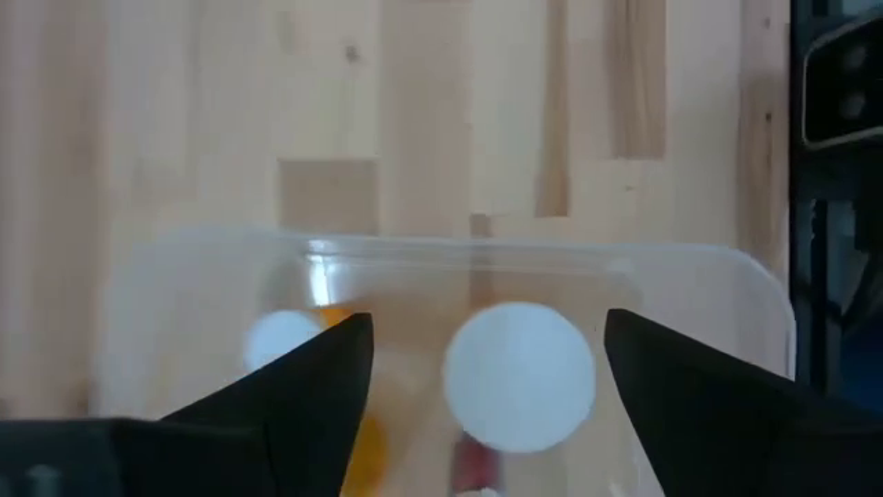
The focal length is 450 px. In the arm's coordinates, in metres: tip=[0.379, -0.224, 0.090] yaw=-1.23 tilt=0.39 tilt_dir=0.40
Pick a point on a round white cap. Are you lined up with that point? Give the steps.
Round white cap: at (520, 376)
Going straight down, the gripper lands at: (482, 322)
Offset right in the picture: about 0.010 m
Offset up in the picture: about -0.015 m
Picture right, in the arm's axes = (cos(yaw), sin(yaw)) = (cos(-1.23), sin(-1.23)) = (0.334, -0.942)
Picture up, in the arm's axes = (-sin(yaw), cos(yaw)) = (0.942, 0.334)
Move = offset right * picture right + offset up * picture up = 0.010 * (0.334, -0.942) + (-0.015) * (0.942, 0.334) = (-0.011, -0.014) m
Goal = tip + move = (0.379, -0.224) + (-0.011, -0.014) = (0.368, -0.238) m
Distance to move = sqrt((-0.011)^2 + (-0.014)^2) = 0.018 m
Lined up (within 0.02 m)? 0.018 < 0.02, so yes
